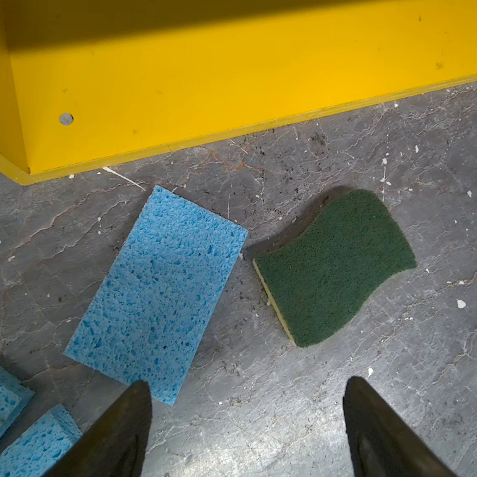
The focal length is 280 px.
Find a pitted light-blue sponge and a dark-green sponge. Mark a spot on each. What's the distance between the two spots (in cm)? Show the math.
Pitted light-blue sponge: pixel (158, 292), depth ≈ 19.2 cm
Dark-green sponge: pixel (334, 265), depth ≈ 20.3 cm
Difference in the image plane ≈ 12.4 cm
Depth difference = 20.3 - 19.2 = 1.1 cm
Distance = √(difference in the image plane² + depth difference²) = √(12.4² + 1.1²) = 12.4 cm
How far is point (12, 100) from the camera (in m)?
0.20
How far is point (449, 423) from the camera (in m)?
0.21
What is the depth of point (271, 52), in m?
0.25
